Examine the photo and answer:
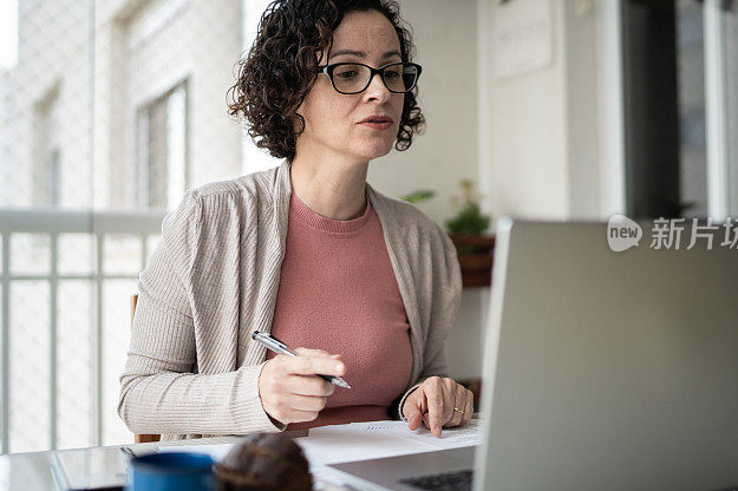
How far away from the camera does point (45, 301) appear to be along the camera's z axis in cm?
272

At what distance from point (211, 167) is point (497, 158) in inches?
42.7

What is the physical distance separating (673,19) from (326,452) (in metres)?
2.29

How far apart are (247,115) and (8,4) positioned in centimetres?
164

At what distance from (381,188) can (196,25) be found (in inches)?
36.4

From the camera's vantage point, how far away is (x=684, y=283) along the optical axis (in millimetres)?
692

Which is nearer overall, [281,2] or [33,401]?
[281,2]

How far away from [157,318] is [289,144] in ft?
1.49

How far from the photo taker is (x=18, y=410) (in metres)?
2.64

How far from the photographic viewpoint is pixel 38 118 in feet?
10.2

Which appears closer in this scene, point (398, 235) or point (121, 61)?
point (398, 235)

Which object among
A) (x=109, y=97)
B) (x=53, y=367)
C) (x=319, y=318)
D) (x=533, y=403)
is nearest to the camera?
(x=533, y=403)

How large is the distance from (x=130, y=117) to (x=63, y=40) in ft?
2.13

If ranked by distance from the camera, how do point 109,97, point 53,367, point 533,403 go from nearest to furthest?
point 533,403 < point 53,367 < point 109,97

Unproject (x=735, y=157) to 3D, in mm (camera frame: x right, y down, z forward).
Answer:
(1185, -285, 2552)

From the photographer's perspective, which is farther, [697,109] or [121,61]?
[121,61]

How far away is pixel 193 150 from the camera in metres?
2.99

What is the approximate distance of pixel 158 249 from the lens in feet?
4.19

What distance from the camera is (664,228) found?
2.18ft

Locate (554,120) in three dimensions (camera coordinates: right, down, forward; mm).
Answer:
(663, -445, 2839)

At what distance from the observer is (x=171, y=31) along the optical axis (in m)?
3.42

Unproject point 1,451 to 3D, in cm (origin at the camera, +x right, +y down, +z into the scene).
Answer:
(-112, 63, 250)

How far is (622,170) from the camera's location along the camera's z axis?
2.81 meters
